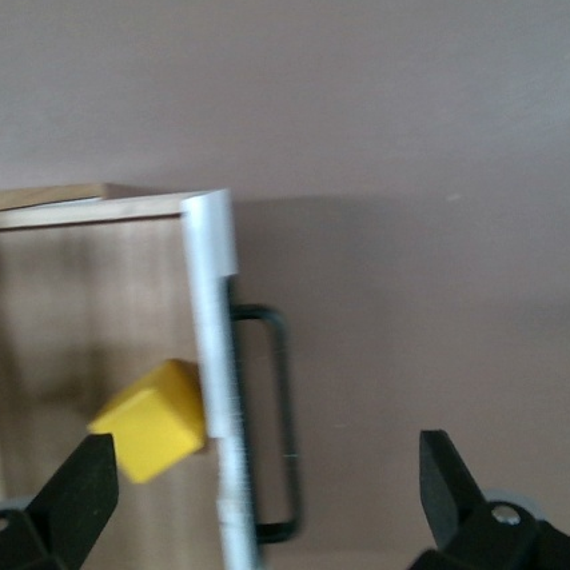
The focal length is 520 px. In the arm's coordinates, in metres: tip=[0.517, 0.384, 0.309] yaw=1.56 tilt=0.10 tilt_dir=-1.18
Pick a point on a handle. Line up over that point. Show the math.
Handle: pixel (270, 533)
Where the gripper would land: (318, 264)
Error right in the image ≈ -0.027 m
Error up in the image ≈ -0.165 m
Image right, in the arm's axes = (cos(yaw), sin(yaw)) = (cos(1.56), sin(1.56)) = (0.011, 1.000)
Image up, in the arm's axes = (-sin(yaw), cos(yaw)) = (-1.000, 0.011)
Move = error right × image right + error up × image up = -0.027 × (0.011, 1.000) + (-0.165) × (-1.000, 0.011) = (0.165, -0.029) m
New position = tip + move = (0.517, 0.384) + (0.165, -0.029) = (0.682, 0.355) m
Distance to move = √(0.165² + (-0.029)²) = 0.168 m
Already lined up (within 0.02 m)? 0.168 ≥ 0.02, so no
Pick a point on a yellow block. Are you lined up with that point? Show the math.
Yellow block: pixel (155, 417)
Where the gripper would land: (318, 264)
Error right in the image ≈ -0.088 m
Error up in the image ≈ -0.060 m
Image right, in the arm's axes = (cos(yaw), sin(yaw)) = (cos(1.56), sin(1.56)) = (0.011, 1.000)
Image up, in the arm's axes = (-sin(yaw), cos(yaw)) = (-1.000, 0.011)
Move = error right × image right + error up × image up = -0.088 × (0.011, 1.000) + (-0.060) × (-1.000, 0.011) = (0.059, -0.089) m
New position = tip + move = (0.517, 0.384) + (0.059, -0.089) = (0.576, 0.295) m
Distance to move = √(0.059² + (-0.089)²) = 0.107 m
Lined up (within 0.02 m)? 0.107 ≥ 0.02, so no
